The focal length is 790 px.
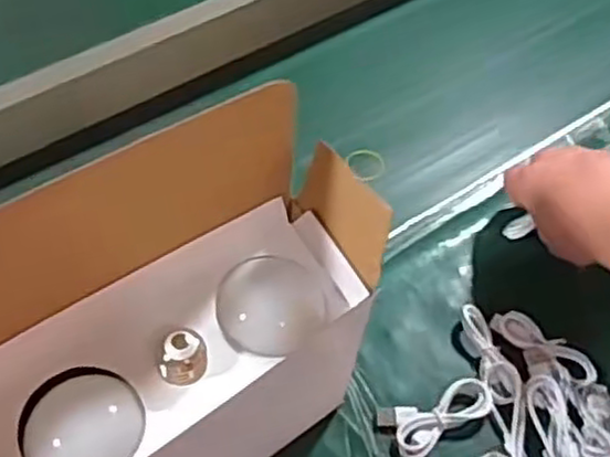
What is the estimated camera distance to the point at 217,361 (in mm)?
400

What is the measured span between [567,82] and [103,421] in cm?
65.5

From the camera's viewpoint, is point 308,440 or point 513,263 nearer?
point 308,440

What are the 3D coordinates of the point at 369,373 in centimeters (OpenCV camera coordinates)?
(4.4, 10.0, 54.3)

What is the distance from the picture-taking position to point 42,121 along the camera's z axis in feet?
2.20

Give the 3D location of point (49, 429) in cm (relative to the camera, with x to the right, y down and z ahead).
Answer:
(-12.5, 9.8, 38.0)

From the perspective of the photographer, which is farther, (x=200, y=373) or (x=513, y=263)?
(x=513, y=263)

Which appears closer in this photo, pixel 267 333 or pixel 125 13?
pixel 267 333

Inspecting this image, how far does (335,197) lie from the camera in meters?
0.41

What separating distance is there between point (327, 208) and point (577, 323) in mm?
272

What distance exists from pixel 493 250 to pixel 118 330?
12.52 inches

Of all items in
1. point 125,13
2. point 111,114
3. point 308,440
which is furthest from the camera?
point 125,13

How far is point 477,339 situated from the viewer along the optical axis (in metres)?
0.56

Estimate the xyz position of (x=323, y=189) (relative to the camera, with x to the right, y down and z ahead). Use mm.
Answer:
(9, -20, 413)

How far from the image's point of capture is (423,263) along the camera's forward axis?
1.968 ft

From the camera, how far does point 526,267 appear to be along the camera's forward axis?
1.985 ft

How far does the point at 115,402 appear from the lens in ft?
1.28

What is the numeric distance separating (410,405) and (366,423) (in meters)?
0.03

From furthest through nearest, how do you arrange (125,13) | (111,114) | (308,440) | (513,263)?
(125,13) > (111,114) > (513,263) > (308,440)

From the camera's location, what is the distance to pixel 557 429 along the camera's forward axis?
0.52 m

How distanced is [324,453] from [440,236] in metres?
0.20

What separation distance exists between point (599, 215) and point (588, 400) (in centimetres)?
12.5

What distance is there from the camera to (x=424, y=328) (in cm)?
56.4
